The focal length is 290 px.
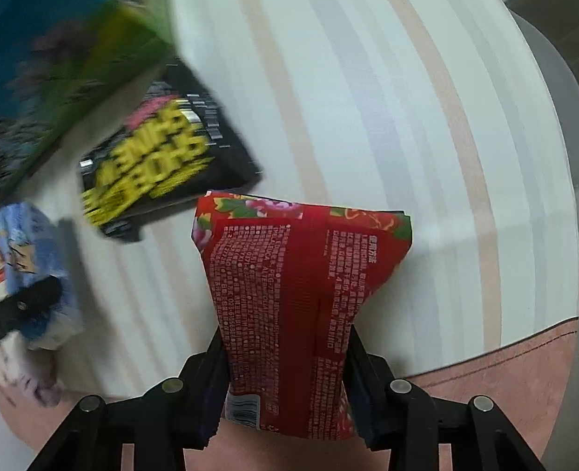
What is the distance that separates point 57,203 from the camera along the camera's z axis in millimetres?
170

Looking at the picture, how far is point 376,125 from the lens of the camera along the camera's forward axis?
12.4 centimetres

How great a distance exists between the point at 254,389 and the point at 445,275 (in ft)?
0.333

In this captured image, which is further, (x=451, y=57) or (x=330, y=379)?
(x=451, y=57)

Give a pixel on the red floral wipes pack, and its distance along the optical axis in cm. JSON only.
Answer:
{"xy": [302, 295], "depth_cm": 8.1}

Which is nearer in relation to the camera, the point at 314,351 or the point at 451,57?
the point at 314,351

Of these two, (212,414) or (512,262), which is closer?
(212,414)

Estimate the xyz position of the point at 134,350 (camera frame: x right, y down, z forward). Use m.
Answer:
(-0.109, 0.078, 0.168)

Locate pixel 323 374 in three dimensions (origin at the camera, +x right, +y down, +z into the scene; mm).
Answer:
(12, 46, 88)

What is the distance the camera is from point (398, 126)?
122 millimetres

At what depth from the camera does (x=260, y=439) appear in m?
0.158

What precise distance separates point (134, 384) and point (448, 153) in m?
0.252

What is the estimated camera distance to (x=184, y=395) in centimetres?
6.6

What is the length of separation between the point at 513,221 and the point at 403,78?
90 mm

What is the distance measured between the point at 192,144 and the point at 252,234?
0.225 feet

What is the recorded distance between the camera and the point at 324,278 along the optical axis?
0.261ft

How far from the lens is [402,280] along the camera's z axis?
12.9 cm

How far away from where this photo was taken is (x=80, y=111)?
145 mm
